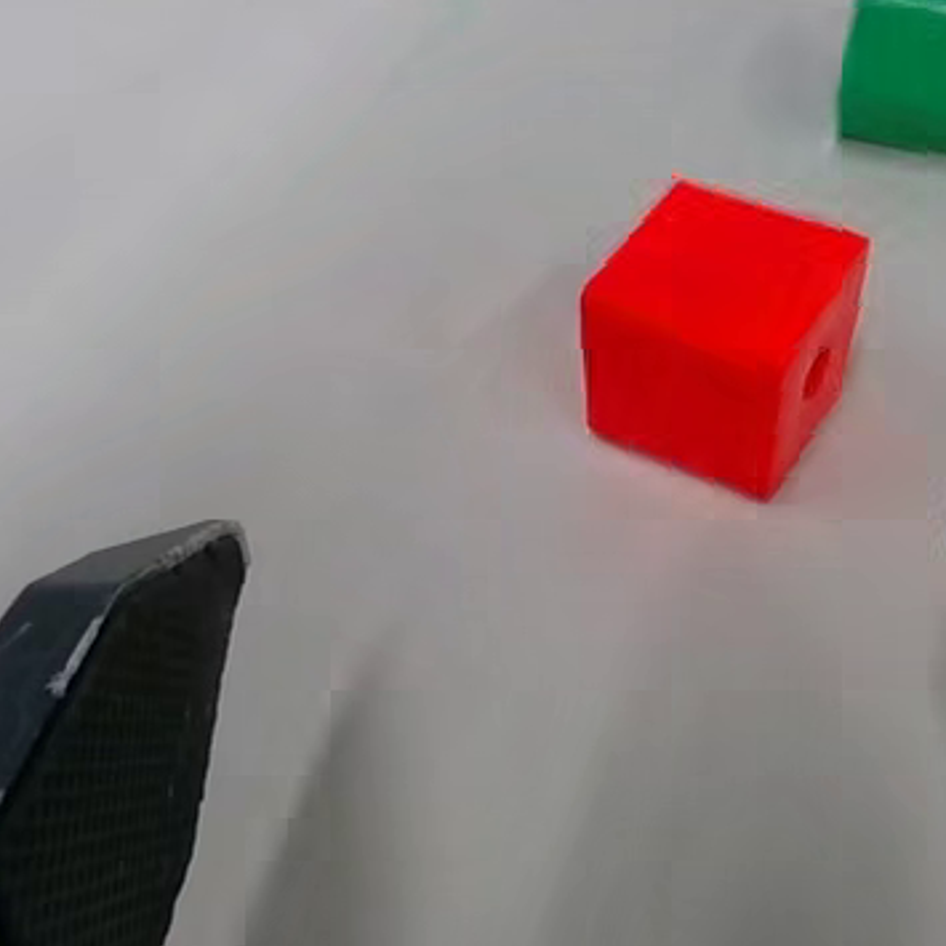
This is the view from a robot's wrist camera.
Suppose the camera faces due south. Is the red block at column 726, row 334 on the east or west side of the green block at column 942, row 51?
a. east b. west
a
If the box drawn around the green block at column 942, row 51 is expanded until it covers the red block at column 726, row 334 too, which vertical edge of the box stays where it was, the left or right one?
a. right b. left
a
After applying np.flipud to the image, which would appear higher, the green block at column 942, row 51 or the red block at column 726, row 334?
a. the red block b. the green block
a
